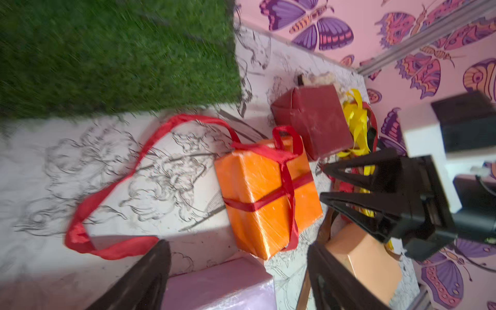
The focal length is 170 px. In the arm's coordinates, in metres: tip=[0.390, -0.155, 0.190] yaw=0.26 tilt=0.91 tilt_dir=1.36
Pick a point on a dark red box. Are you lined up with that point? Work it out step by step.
Dark red box: at (309, 109)
Going straight down, the gripper lands at: (175, 226)
Error right in the image ≈ 0.206 m
Error up in the image ≈ 0.190 m
Image right, in the arm's axes = (cos(yaw), sin(yaw)) = (cos(0.26), sin(0.26)) = (0.966, 0.257)
Image up, in the arm's axes = (-sin(yaw), cos(yaw)) = (-0.257, 0.966)
Move = error right * image right + error up * image up = 0.206 * (0.966, 0.257) + 0.190 * (-0.257, 0.966) = (0.150, 0.236) m
New position = tip + move = (0.390, -0.155) + (0.150, 0.236) = (0.540, 0.081) m
Distance to move = sqrt(0.150^2 + 0.236^2) = 0.280 m
Lined up (within 0.02 m)? 0.280 >= 0.02, so no
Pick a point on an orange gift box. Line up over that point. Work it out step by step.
Orange gift box: at (248, 173)
Going straight down, the gripper lands at: (175, 226)
Error right in the image ≈ 0.070 m
Error up in the image ≈ 0.063 m
Image right, in the arm's axes = (cos(yaw), sin(yaw)) = (cos(0.26), sin(0.26)) = (0.966, 0.257)
Image up, in the arm's axes = (-sin(yaw), cos(yaw)) = (-0.257, 0.966)
Move = error right * image right + error up * image up = 0.070 * (0.966, 0.257) + 0.063 * (-0.257, 0.966) = (0.051, 0.079) m
New position = tip + move = (0.390, -0.155) + (0.051, 0.079) = (0.441, -0.076) m
Distance to move = sqrt(0.051^2 + 0.079^2) = 0.094 m
Lined up before moving (within 0.02 m)? 0.094 >= 0.02, so no
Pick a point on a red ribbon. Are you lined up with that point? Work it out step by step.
Red ribbon: at (135, 247)
Going straight down, the gripper lands at: (175, 226)
Error right in the image ≈ -0.046 m
Error up in the image ≈ -0.020 m
Image right, in the arm's axes = (cos(yaw), sin(yaw)) = (cos(0.26), sin(0.26)) = (0.966, 0.257)
Image up, in the arm's axes = (-sin(yaw), cos(yaw)) = (-0.257, 0.966)
Move = error right * image right + error up * image up = -0.046 * (0.966, 0.257) + (-0.020) * (-0.257, 0.966) = (-0.039, -0.031) m
New position = tip + move = (0.390, -0.155) + (-0.039, -0.031) = (0.351, -0.186) m
Distance to move = sqrt((-0.039)^2 + (-0.031)^2) = 0.050 m
Lined up (within 0.02 m)? 0.050 >= 0.02, so no
